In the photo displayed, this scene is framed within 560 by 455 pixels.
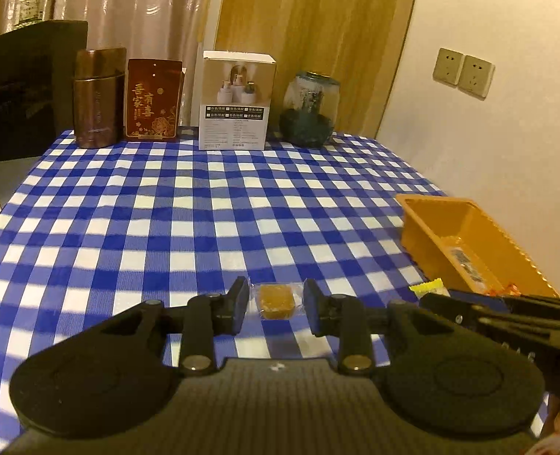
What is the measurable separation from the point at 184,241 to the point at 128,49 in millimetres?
1305

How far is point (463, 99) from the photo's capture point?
46.6 centimetres

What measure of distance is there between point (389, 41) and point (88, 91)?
2.395 feet

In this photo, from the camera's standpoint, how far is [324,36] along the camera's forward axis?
0.533 m

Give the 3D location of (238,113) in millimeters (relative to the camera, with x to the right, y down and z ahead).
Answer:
(-76, -210, 471)

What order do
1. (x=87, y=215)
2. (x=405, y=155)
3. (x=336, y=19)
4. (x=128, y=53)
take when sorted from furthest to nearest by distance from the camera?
1. (x=128, y=53)
2. (x=405, y=155)
3. (x=336, y=19)
4. (x=87, y=215)

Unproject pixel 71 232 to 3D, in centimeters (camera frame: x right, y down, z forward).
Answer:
(-25.0, 0.8, 25.9)

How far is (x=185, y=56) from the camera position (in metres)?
1.110

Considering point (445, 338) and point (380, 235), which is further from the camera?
point (380, 235)

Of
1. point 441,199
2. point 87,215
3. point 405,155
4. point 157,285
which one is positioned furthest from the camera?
point 405,155

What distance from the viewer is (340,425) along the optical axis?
42 mm

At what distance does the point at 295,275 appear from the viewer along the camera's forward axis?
29.3 centimetres

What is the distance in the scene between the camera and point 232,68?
0.413 metres

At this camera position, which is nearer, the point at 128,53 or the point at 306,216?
the point at 306,216

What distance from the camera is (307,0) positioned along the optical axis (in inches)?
18.22

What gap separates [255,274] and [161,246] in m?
0.109

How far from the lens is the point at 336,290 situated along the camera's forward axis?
0.935ft

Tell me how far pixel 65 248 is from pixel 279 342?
25.2 centimetres

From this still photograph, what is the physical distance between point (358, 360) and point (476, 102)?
63.1cm

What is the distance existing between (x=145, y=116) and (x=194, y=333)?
498 mm

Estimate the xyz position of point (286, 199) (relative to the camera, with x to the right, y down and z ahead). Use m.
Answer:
(0.010, -0.042, 0.408)

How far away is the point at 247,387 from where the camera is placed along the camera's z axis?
2.10 inches

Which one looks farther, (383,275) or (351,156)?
(351,156)
